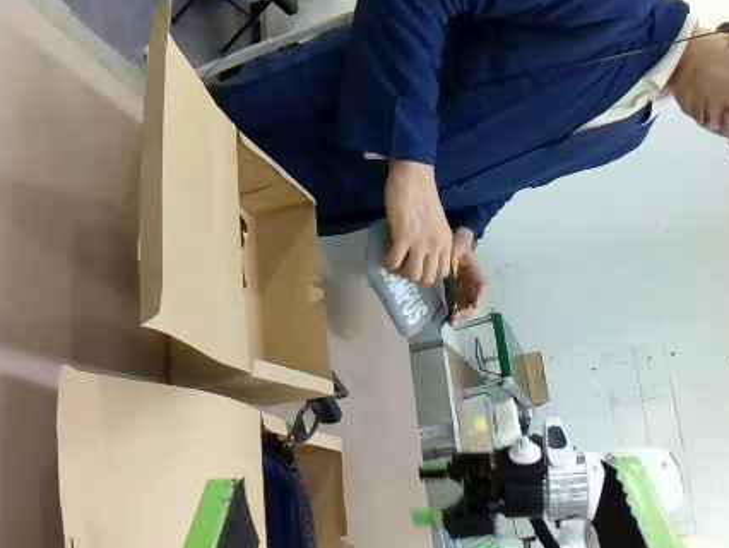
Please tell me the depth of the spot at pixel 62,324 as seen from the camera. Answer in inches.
16.8 in
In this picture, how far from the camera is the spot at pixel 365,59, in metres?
0.685 m
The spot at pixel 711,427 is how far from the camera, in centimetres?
316.4 cm
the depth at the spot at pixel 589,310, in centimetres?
371.4 cm
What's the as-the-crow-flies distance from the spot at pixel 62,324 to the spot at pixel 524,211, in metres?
3.350 m
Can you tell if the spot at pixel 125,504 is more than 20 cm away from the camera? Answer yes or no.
Yes
